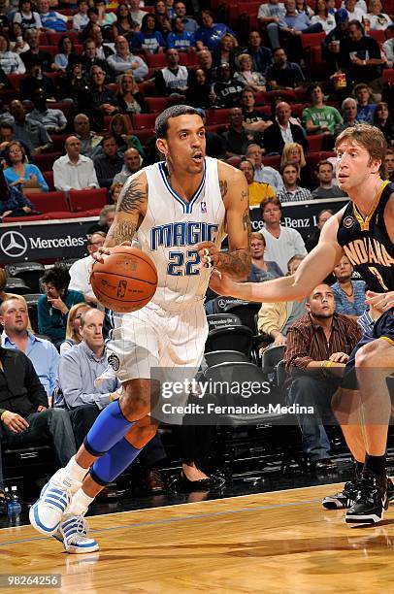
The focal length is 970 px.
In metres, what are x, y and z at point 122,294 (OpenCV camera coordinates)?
(-0.33, -0.01, 4.36)

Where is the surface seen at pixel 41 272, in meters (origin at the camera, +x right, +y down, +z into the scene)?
(-1.50, -0.24, 9.32)

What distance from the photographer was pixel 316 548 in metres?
4.21

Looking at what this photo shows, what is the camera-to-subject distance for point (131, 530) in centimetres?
511

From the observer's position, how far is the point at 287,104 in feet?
44.3

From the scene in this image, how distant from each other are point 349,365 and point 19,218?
18.9 ft

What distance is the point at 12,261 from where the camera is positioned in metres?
9.42

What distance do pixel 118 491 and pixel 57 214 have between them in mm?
4243

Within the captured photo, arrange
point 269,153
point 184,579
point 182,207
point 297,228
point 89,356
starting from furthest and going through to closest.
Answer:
point 269,153
point 297,228
point 89,356
point 182,207
point 184,579

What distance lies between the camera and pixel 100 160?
38.8ft

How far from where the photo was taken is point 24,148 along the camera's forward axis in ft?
38.1

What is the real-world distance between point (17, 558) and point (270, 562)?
1.19 metres

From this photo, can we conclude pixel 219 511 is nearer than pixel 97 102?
Yes

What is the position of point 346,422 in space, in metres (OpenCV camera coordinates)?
(0.81, 0.68, 5.22)

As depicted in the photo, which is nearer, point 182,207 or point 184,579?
point 184,579

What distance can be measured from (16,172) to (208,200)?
6.62 metres

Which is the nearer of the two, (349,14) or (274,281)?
(274,281)

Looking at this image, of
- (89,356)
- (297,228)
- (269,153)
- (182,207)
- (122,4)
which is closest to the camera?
(182,207)

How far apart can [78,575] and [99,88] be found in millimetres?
10196

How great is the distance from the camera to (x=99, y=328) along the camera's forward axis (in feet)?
23.1

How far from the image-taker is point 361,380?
4.76 meters

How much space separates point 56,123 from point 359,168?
28.6 ft

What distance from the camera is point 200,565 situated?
13.2ft
